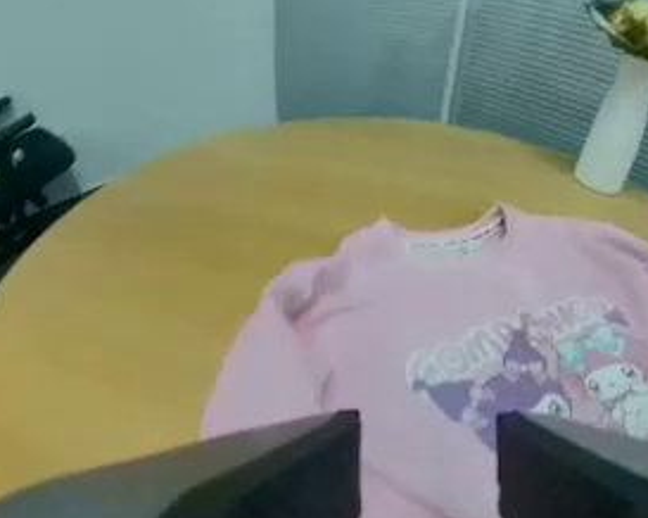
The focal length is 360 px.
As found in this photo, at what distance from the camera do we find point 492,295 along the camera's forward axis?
29.5 centimetres

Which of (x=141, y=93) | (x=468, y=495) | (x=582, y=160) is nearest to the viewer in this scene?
(x=468, y=495)

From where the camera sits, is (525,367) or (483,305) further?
(483,305)

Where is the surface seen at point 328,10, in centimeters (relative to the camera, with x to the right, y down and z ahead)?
(-3.7, -110.1, 142.5)

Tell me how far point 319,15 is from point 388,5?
1.381 feet

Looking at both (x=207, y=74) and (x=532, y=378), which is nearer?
(x=532, y=378)

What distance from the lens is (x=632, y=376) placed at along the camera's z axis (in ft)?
0.684

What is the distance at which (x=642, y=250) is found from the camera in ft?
0.958

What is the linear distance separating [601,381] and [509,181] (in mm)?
365

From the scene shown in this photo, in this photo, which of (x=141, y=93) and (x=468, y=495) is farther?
(x=141, y=93)

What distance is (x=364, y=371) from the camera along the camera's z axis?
24.4 centimetres

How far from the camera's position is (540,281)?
301 mm

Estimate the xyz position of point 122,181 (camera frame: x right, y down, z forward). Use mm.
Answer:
(-276, -99, 479)

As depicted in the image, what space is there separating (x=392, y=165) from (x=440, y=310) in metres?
0.303

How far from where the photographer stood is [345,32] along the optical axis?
1.409 metres

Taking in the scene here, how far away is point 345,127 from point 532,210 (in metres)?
0.382

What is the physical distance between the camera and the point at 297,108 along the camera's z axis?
1894 millimetres

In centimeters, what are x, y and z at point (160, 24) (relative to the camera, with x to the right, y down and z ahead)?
(-82.5, -105.2, 151.1)

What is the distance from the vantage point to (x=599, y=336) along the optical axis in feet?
0.798

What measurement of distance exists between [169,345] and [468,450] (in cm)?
22.2

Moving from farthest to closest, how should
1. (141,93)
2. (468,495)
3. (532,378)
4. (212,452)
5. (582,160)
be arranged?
1. (141,93)
2. (582,160)
3. (532,378)
4. (468,495)
5. (212,452)

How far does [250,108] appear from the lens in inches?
77.61

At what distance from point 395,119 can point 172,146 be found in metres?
1.556
